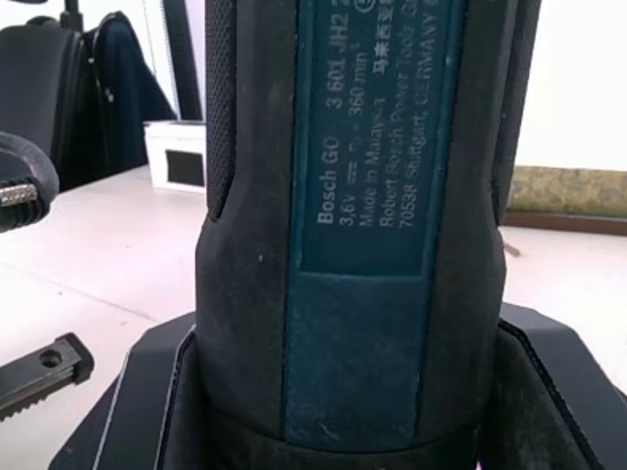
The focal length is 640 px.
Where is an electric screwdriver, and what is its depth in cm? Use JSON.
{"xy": [368, 45], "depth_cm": 6.0}
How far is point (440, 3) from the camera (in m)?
0.06
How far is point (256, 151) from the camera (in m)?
0.06
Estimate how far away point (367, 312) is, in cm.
6.7
